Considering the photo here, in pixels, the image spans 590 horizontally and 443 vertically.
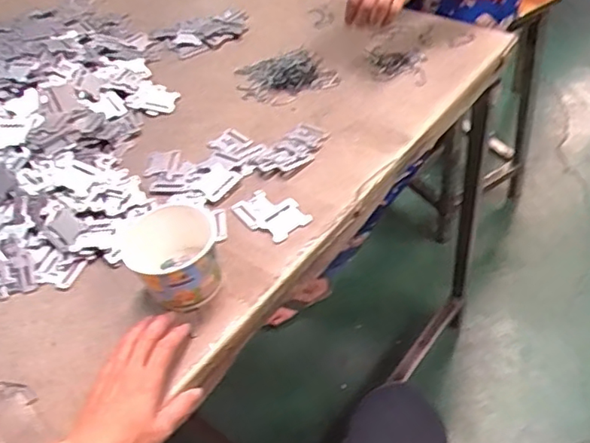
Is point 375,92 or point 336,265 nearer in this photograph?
point 375,92

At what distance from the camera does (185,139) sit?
0.796 m

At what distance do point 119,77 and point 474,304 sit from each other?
1.063 metres

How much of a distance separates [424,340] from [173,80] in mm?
795

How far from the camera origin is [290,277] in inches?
24.72

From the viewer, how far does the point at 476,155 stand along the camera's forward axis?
1.074m

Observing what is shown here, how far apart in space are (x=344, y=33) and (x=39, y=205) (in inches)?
20.16

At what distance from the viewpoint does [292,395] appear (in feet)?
4.580

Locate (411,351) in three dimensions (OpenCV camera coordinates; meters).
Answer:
(0.259, 0.289, 1.285)

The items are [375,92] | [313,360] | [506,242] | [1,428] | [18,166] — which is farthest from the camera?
[506,242]

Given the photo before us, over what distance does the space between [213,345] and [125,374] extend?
8.9 cm

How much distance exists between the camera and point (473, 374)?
137.1 cm

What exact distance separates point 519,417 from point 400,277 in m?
0.477

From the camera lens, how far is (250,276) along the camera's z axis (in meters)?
0.617

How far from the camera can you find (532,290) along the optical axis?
5.021 ft

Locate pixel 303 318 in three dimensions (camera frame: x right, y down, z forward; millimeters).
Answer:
(23, 253, 1511)

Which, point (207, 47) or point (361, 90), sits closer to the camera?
point (361, 90)

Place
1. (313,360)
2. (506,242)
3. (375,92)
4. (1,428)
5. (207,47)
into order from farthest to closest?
(506,242) > (313,360) > (207,47) > (375,92) > (1,428)

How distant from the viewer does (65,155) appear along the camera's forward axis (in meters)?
0.723

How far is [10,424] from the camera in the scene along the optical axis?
542 millimetres

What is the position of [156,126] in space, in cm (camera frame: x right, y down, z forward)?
(-19.7, -13.6, 82.3)

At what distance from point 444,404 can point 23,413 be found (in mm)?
1009
